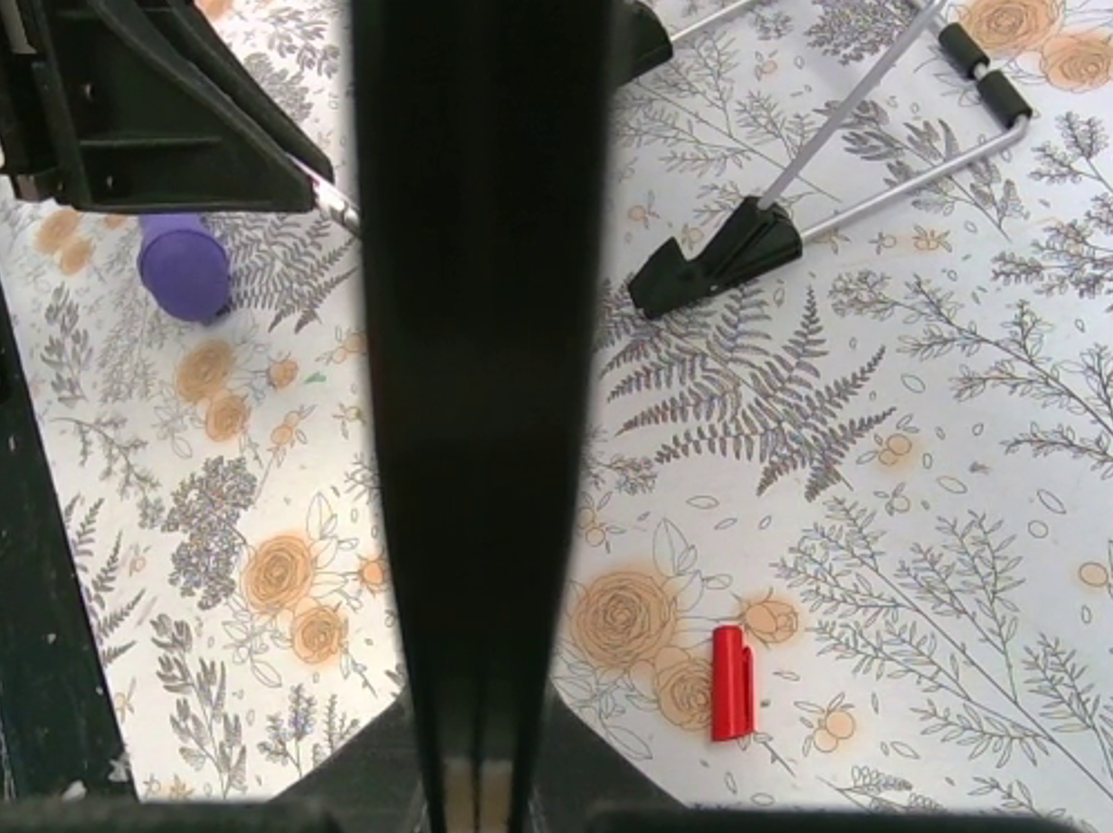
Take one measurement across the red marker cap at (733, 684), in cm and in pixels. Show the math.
Real size ≈ 4.0 cm
Endpoints: (732, 738), (735, 629)
Size in pixels = √((735 - 732)² + (738 - 629)²) = 109 px
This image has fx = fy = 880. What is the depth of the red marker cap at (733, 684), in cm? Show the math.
Distance from the camera = focal length · real size / size in pixels = 880 · 4.0 / 109 = 32.3 cm
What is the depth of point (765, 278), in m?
0.379
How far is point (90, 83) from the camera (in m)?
0.293
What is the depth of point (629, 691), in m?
0.337
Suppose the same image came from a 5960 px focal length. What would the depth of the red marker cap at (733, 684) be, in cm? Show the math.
Distance from the camera = focal length · real size / size in pixels = 5960 · 4.0 / 109 = 218.7 cm
